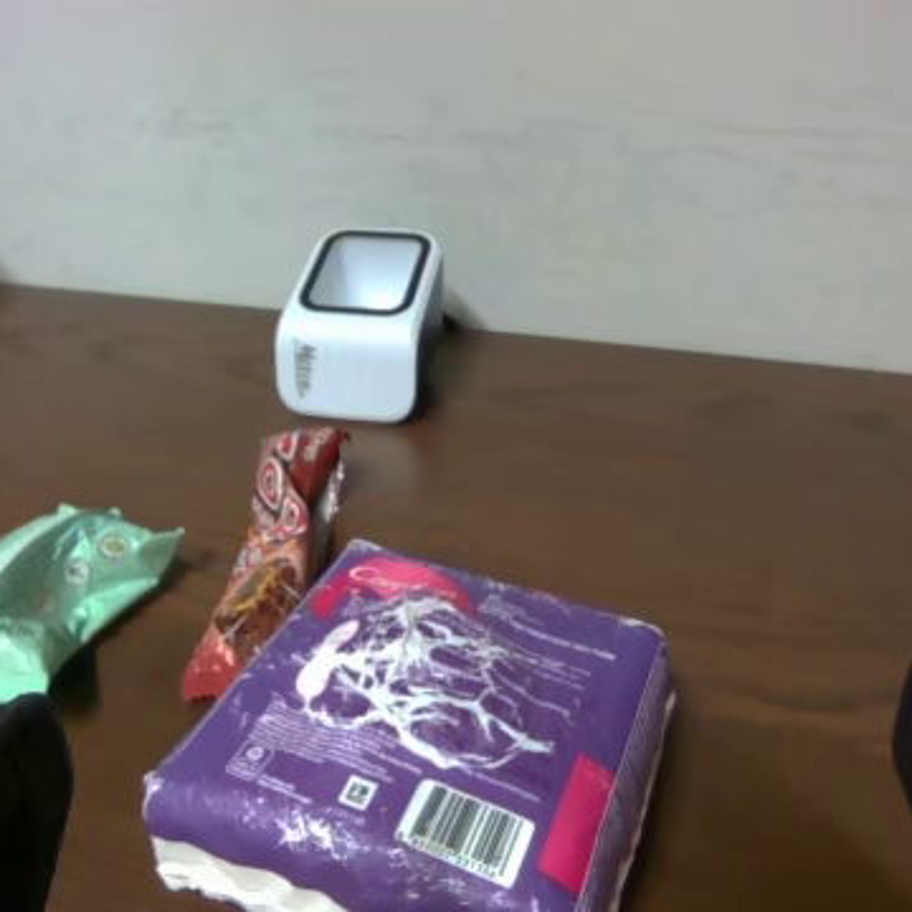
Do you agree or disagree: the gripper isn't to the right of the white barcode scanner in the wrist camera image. Disagree.
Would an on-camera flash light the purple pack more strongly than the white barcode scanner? Yes.
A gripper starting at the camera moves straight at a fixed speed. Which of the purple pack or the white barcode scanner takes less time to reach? The purple pack.
